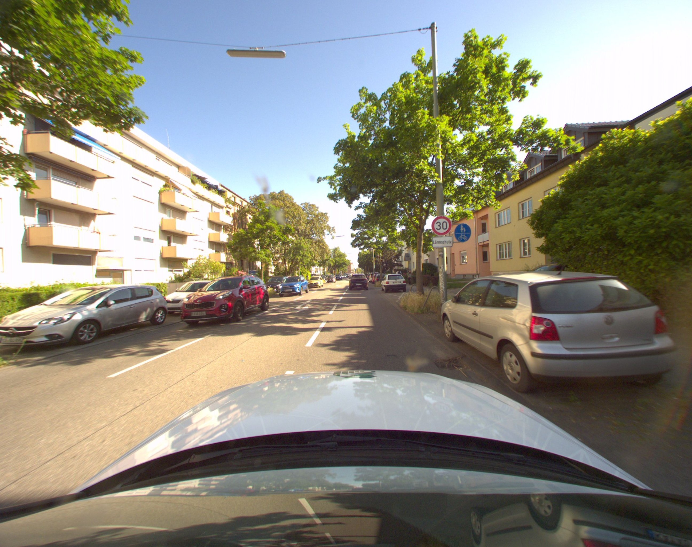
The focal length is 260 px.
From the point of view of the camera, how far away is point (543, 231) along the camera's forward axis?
8.33 m

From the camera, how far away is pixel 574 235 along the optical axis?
6.12m

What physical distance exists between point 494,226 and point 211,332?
2609cm

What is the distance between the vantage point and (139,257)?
75.9 feet

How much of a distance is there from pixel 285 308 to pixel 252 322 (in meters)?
2.99

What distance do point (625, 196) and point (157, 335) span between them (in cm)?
1179

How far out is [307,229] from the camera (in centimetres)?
4056

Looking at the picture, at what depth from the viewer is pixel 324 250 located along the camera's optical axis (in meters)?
49.0

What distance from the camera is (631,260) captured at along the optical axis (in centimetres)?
558

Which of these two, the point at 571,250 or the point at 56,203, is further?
the point at 56,203

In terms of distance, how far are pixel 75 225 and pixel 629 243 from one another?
28061 millimetres

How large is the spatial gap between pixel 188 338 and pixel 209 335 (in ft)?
1.65

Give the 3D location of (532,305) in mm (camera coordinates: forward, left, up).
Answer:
(3026, -2119, -385)

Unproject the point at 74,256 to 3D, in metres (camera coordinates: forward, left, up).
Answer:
(17.81, 18.99, 1.06)

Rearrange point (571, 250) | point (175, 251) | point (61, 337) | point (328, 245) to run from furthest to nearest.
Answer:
point (328, 245), point (175, 251), point (571, 250), point (61, 337)

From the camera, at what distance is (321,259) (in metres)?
53.1

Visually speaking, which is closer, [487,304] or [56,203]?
[487,304]

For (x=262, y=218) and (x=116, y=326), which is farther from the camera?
(x=262, y=218)

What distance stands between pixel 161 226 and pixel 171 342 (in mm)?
24856

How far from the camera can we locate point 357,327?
294 inches

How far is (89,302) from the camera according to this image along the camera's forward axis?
7068mm

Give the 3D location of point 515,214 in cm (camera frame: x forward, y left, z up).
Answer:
(2182, -1389, 475)

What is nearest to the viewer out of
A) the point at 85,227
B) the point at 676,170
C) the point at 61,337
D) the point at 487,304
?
the point at 487,304
